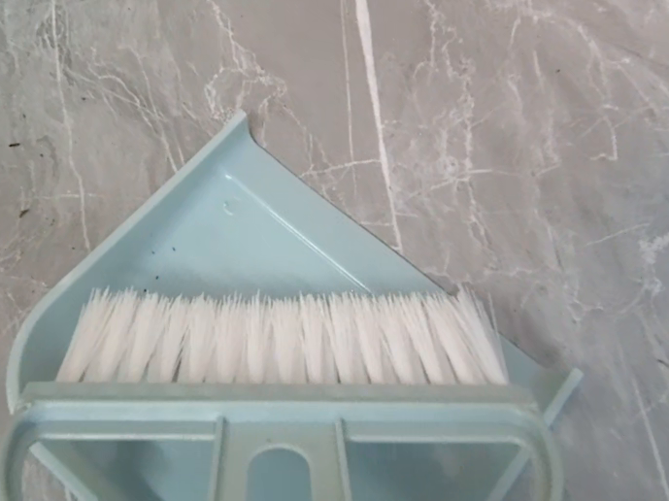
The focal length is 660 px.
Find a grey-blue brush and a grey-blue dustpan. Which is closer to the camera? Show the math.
Grey-blue brush: at (281, 342), depth ≈ 14.9 cm
Grey-blue dustpan: at (229, 230), depth ≈ 21.4 cm
Compare the depths: 14.9 < 21.4
Answer: grey-blue brush
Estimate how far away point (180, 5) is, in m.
0.252
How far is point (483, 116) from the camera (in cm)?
23.6
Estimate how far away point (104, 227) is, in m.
0.212
